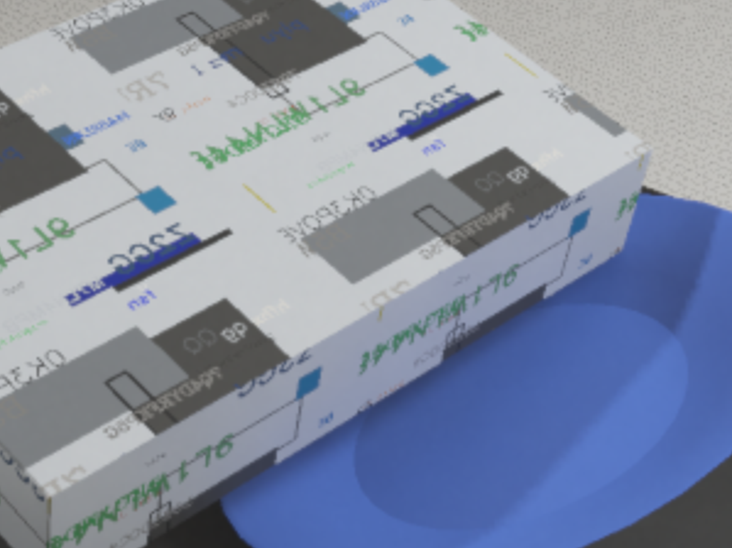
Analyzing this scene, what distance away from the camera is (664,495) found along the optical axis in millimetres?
619

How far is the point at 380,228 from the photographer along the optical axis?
2.238 feet

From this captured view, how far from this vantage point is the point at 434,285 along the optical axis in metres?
0.673

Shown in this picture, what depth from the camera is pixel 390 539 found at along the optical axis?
2.228ft

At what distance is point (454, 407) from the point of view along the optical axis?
74.2 cm

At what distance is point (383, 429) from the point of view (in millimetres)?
747
